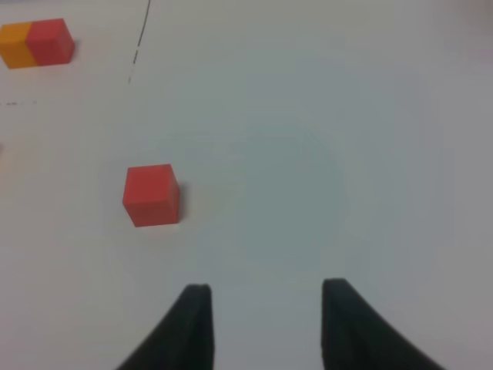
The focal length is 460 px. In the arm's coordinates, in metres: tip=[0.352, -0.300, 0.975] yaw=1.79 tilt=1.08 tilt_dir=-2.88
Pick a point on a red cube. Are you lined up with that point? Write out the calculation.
Red cube: at (152, 194)
Where the gripper would land if lowered vertically: below the image
Error right in the image ≈ -0.093 m
Error up in the image ≈ 0.184 m
Image right, in the arm's axes = (cos(yaw), sin(yaw)) = (cos(1.79), sin(1.79)) = (-0.217, 0.976)
Image up, in the arm's axes = (-sin(yaw), cos(yaw)) = (-0.976, -0.217)
Move = error right × image right + error up × image up = -0.093 × (-0.217, 0.976) + 0.184 × (-0.976, -0.217) = (-0.159, -0.131) m
Target = tip + move = (0.352, -0.300) + (-0.159, -0.131) = (0.193, -0.431) m
Length of the move = √((-0.159)² + (-0.131)²) = 0.206 m
Lined up (within 0.02 m)? 0.206 ≥ 0.02, so no
